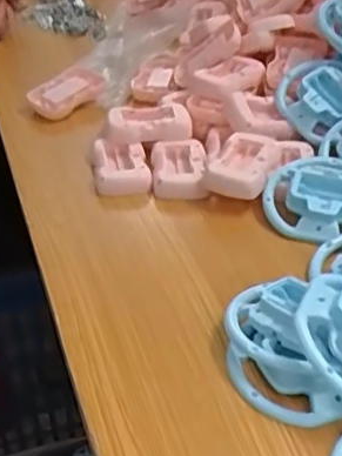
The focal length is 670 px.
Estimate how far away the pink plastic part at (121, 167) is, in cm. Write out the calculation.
Opposite edges: (92, 171), (151, 172)
Actual size ~ 5.7 cm
Apparent size = sqrt((151 - 92)**2 + (172 - 171)**2) = 59 px
Depth = focal length * actual size / apparent size = 670 * 5.7 / 59 = 64.7 cm
